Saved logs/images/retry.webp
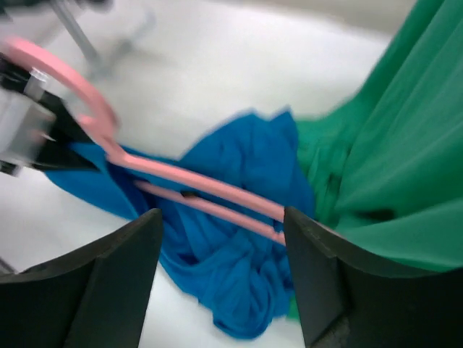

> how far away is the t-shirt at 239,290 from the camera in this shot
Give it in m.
0.355m
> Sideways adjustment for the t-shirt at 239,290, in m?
right 0.013m
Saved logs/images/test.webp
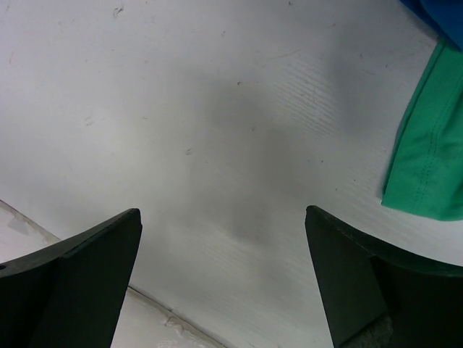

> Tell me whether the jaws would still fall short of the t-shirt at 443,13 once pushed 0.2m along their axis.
no
